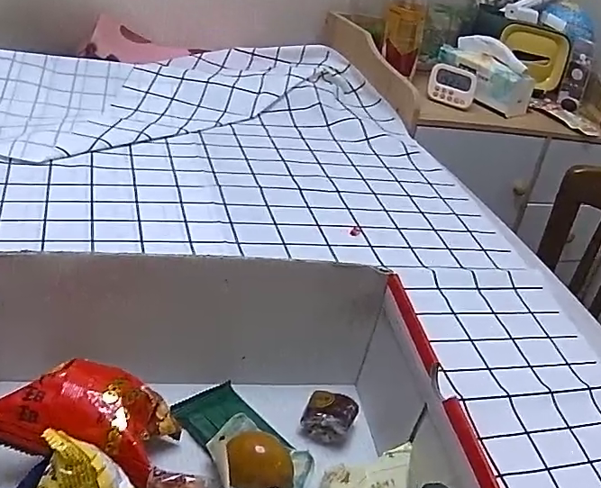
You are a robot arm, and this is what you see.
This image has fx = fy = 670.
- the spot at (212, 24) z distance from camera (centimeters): 117.1
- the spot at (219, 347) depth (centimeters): 47.6
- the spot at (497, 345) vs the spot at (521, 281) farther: spot at (521, 281)
